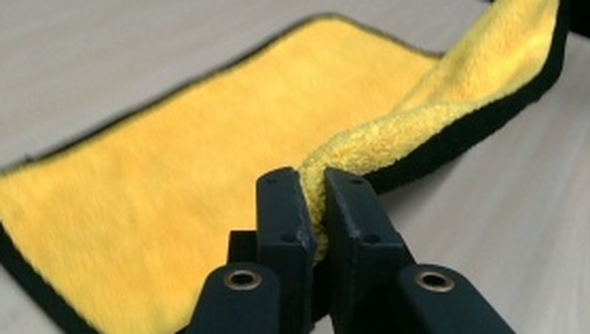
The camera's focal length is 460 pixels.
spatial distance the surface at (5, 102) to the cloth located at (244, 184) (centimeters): 17.9
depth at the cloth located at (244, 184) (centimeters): 28.3
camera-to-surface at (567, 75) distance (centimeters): 46.0
